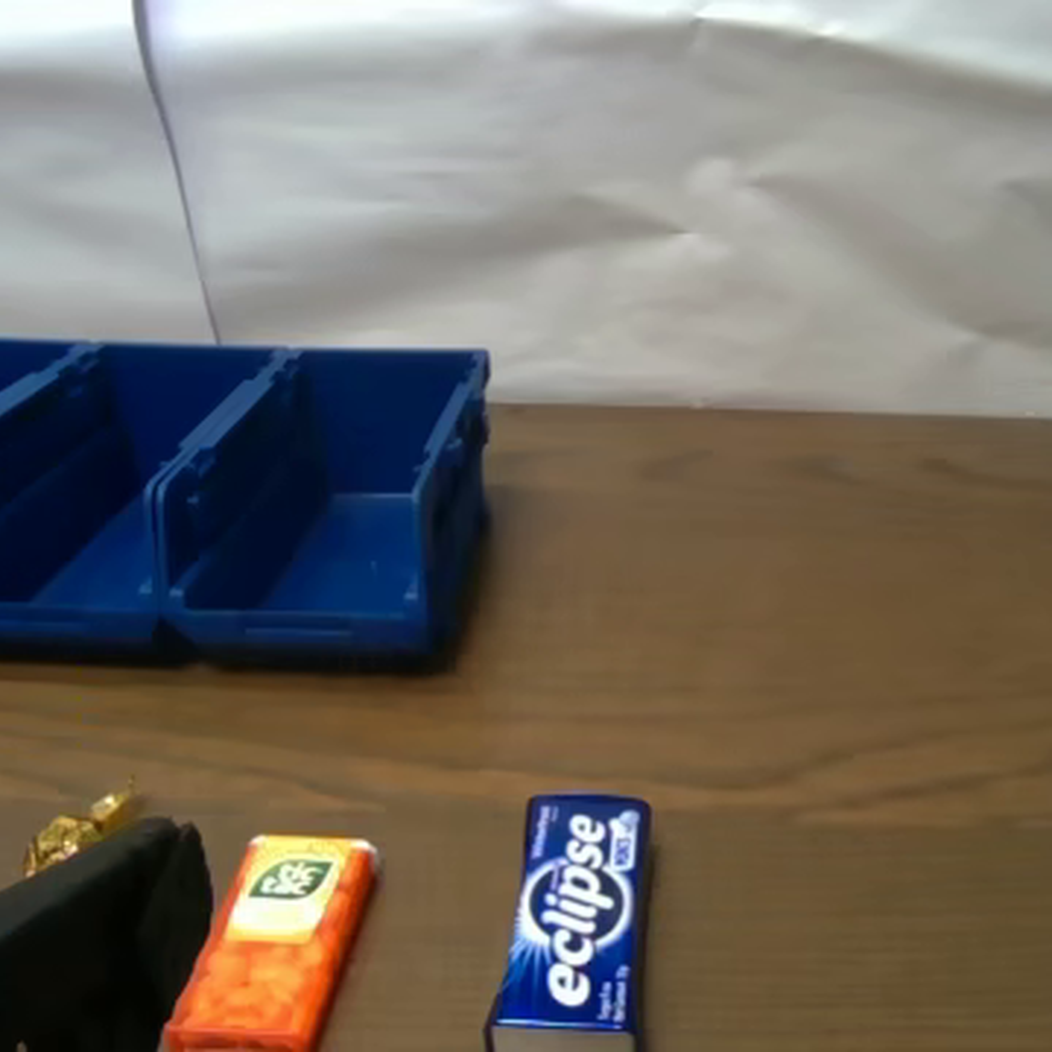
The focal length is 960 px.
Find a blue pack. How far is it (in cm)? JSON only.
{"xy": [574, 921], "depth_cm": 25.3}
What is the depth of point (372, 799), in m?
0.32
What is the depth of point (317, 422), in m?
0.48
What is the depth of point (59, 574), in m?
0.43
